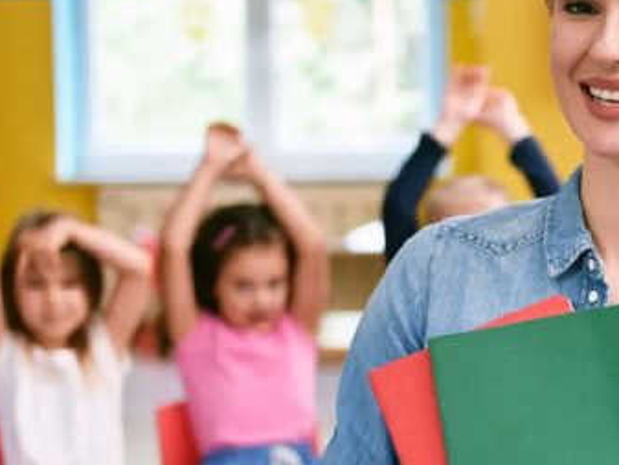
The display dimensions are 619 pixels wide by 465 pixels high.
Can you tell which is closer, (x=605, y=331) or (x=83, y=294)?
(x=605, y=331)

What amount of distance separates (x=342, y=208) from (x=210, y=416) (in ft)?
12.7

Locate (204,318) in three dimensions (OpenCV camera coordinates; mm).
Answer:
(-188, 157, 3156)

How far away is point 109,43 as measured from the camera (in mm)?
7393

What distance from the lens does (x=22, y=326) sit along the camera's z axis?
3.02 m

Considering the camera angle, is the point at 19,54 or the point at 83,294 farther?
the point at 19,54

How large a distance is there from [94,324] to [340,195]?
3.86 meters

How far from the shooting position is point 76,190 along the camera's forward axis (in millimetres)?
6998

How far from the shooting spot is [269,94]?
24.0 feet

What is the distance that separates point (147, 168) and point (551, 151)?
297 cm

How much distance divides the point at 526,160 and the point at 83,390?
0.86 m

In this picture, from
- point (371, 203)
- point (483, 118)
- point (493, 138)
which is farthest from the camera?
point (371, 203)

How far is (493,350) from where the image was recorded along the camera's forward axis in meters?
1.10

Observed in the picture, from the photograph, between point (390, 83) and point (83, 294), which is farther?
point (390, 83)

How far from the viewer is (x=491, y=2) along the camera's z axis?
4620mm

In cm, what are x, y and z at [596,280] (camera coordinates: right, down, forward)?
(20, 3, 120)

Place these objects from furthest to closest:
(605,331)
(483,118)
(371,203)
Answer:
(371,203) > (483,118) > (605,331)

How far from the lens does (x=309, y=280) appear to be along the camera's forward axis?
314 cm

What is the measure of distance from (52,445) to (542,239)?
186cm

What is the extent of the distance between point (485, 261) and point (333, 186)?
571 cm

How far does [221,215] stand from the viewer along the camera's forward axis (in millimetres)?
3154

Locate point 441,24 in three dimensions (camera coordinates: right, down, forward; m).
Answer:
(0.55, -0.86, 7.14)

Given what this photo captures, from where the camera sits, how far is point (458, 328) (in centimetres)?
120
